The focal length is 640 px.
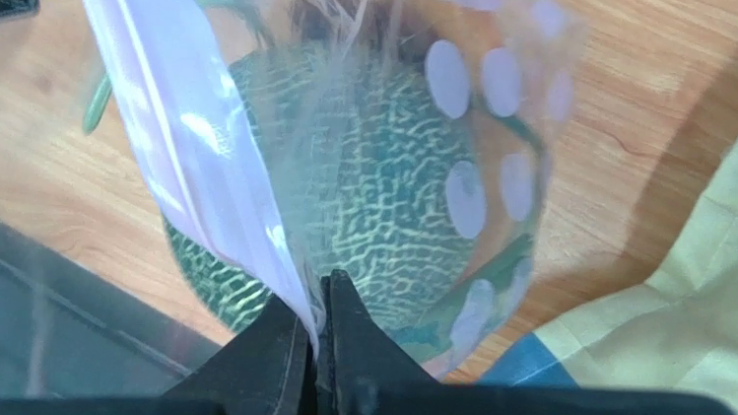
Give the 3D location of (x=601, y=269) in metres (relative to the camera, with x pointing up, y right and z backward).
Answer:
(-0.040, 0.150, -0.426)

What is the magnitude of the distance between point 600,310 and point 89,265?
0.363 metres

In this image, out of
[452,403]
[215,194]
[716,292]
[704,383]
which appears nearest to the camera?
[452,403]

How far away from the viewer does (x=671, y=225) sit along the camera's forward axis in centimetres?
41.9

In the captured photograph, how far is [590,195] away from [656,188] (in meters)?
0.040

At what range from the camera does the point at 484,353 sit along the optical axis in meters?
0.441

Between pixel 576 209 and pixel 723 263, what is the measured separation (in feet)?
0.315

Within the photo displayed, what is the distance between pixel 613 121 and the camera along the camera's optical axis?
41.9cm

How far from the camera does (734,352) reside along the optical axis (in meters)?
0.309

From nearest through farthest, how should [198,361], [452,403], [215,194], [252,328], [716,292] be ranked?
[452,403] < [215,194] < [252,328] < [716,292] < [198,361]

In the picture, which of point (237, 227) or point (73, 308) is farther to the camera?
point (73, 308)

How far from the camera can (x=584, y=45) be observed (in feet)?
1.370

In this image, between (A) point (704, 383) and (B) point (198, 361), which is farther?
(B) point (198, 361)

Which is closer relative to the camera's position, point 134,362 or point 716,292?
point 716,292

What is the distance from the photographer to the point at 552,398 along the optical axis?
35 millimetres

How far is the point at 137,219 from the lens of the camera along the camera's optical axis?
468 millimetres

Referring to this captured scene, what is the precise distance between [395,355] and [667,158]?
0.376 m

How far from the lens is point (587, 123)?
421 mm

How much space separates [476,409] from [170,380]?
48.1cm

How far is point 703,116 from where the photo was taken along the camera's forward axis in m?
0.412

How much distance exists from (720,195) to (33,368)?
0.492 metres

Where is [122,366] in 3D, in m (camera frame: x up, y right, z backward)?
(-0.123, -0.191, -0.476)

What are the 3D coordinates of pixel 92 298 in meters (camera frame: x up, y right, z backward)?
(-0.071, -0.216, -0.478)
